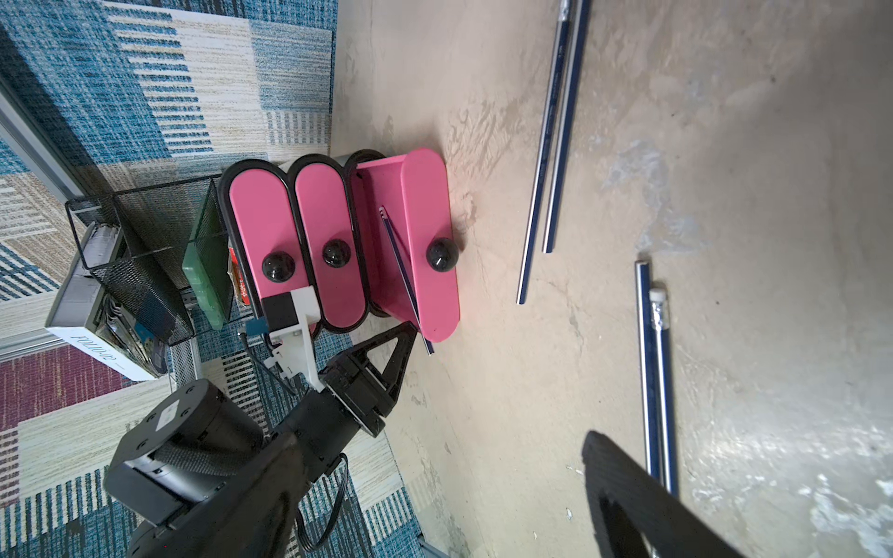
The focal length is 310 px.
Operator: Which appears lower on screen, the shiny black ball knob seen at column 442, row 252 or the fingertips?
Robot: The fingertips are lower in the image.
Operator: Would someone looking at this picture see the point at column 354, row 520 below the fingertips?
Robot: Yes.
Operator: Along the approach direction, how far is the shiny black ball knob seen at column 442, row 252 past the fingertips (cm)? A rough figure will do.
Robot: Something like 21 cm.
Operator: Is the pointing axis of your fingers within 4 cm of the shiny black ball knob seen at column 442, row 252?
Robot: yes
